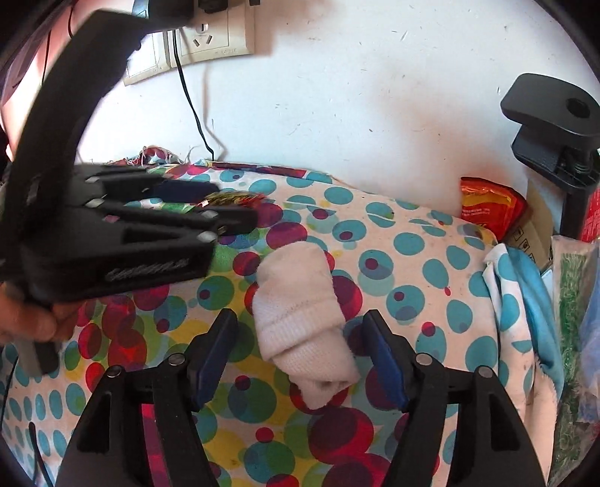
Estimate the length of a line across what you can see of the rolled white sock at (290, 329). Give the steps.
Real span: about 3.9 cm
Opposite edges: (257, 340), (343, 314)
Span in the image = sqrt((343 - 257)^2 + (340 - 314)^2) = 90 px
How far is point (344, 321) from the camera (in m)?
0.097
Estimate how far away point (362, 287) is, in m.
0.144
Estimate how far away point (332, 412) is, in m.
0.098
